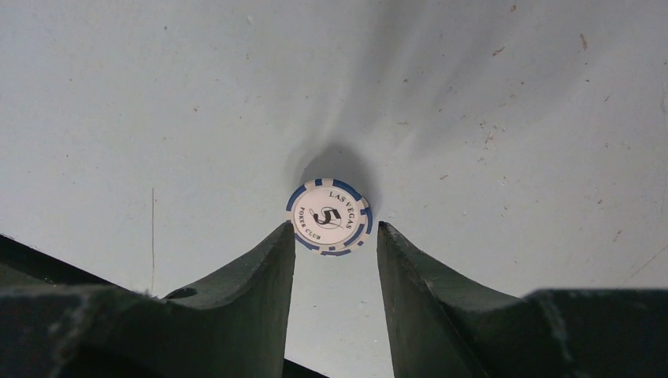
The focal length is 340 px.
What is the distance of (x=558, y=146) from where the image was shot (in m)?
0.168

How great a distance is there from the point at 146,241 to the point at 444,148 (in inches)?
6.71

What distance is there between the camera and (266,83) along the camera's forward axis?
156mm

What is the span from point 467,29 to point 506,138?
0.055 metres

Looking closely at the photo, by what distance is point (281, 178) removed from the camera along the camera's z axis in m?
0.175

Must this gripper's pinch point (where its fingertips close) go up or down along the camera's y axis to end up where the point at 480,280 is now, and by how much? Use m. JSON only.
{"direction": "down", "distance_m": 0.037}

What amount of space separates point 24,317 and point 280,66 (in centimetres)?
13.9

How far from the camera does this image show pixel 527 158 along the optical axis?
17.0cm

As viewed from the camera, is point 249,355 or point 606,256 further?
point 606,256

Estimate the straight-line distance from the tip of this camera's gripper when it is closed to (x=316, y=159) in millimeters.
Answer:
40

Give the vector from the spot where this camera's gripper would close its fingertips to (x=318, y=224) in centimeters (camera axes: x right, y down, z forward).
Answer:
(-0.9, 0.0, 2.1)

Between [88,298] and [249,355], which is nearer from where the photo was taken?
[88,298]

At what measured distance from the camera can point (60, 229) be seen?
7.38 inches

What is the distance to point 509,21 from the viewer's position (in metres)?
0.145

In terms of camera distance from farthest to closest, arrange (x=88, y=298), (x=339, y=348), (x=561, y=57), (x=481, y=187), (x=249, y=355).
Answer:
1. (x=339, y=348)
2. (x=481, y=187)
3. (x=561, y=57)
4. (x=249, y=355)
5. (x=88, y=298)

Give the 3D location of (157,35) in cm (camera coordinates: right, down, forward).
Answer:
(-7.9, -6.8, 14.8)

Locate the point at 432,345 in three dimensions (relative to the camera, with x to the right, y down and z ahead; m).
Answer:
(0.019, 0.030, 0.066)

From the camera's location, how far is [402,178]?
17.5 centimetres

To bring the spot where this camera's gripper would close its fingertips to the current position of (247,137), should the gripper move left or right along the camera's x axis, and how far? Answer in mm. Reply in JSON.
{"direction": "left", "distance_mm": 43}

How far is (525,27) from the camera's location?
146 millimetres

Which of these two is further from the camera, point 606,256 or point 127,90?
point 606,256

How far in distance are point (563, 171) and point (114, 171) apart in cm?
23.2

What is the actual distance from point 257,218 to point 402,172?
3.20 inches

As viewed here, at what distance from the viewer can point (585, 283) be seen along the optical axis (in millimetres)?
202

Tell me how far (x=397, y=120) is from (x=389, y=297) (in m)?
0.085

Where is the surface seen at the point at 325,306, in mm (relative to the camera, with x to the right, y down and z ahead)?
(-7, 72, 209)

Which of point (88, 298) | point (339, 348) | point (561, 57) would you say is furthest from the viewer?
point (339, 348)
